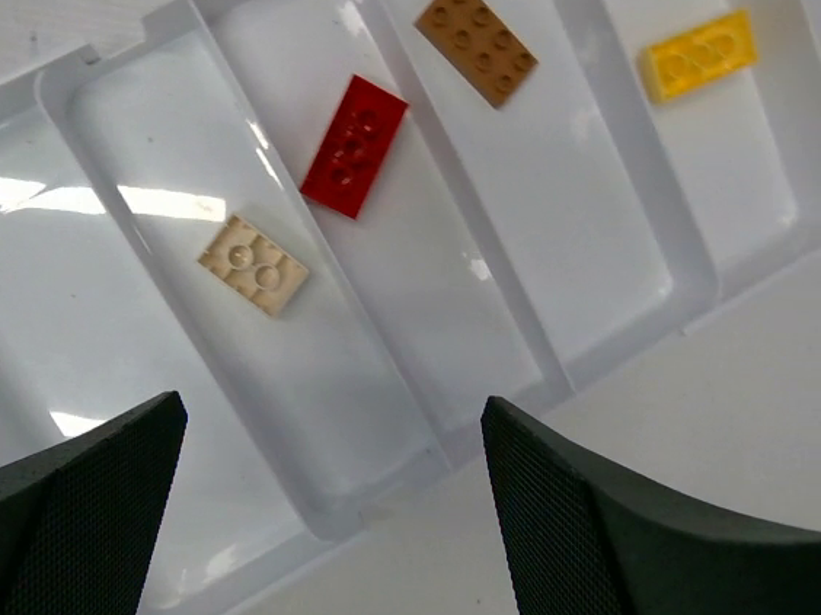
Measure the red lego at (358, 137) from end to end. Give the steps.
Physical span ≈ 6.3 cm
Edges: (327, 205), (382, 89)
Apparent span = √((382 - 327)² + (205 - 89)²) = 128 px
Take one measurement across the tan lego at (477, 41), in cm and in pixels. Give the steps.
Physical span ≈ 3.3 cm
Edges: (454, 64), (499, 21)
Apparent span = √((499 - 454)² + (64 - 21)²) = 62 px
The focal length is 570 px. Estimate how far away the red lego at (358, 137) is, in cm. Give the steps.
Distance from the camera = focal length · physical span / apparent span = 570 · 6.3 / 128 = 28.1 cm
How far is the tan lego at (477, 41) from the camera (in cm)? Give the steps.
Distance from the camera = focal length · physical span / apparent span = 570 · 3.3 / 62 = 30.3 cm
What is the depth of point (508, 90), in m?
0.301
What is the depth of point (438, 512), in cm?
34.4
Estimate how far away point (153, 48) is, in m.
0.278
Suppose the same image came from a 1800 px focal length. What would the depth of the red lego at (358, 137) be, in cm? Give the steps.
Distance from the camera = focal length · physical span / apparent span = 1800 · 6.3 / 128 = 88.6 cm
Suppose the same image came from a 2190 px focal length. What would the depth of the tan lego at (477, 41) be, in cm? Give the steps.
Distance from the camera = focal length · physical span / apparent span = 2190 · 3.3 / 62 = 116.6 cm
